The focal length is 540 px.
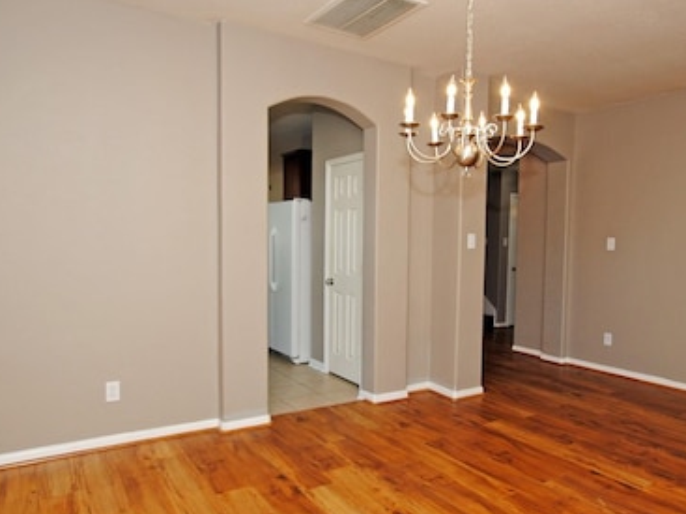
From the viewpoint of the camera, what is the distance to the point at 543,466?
3.09 metres

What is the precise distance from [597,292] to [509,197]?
293cm

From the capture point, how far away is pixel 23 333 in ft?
10.3

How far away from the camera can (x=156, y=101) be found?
137 inches

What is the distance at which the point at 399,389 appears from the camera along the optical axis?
174 inches

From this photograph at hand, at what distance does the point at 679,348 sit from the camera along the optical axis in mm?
4719

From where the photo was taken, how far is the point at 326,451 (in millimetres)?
3339

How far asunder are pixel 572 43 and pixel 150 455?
3.84 meters

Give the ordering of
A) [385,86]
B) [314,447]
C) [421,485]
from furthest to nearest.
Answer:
[385,86] > [314,447] > [421,485]

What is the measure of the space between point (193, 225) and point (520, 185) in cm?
423

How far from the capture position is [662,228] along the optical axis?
192 inches

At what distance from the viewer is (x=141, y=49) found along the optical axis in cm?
343

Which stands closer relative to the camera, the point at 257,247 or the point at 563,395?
the point at 257,247

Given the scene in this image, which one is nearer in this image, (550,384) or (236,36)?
(236,36)

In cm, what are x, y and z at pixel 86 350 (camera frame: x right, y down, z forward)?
(-151, 56, 331)

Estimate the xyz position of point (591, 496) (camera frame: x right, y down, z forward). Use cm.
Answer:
(130, 125, 271)

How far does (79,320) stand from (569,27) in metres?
3.52

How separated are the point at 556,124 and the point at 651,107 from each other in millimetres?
894

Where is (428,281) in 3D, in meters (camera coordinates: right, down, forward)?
(0.75, 0.21, 4.63)

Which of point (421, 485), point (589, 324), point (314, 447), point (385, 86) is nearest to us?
point (421, 485)

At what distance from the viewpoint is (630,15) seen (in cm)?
323

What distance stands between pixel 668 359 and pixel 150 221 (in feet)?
15.0

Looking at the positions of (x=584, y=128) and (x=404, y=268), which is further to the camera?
(x=584, y=128)
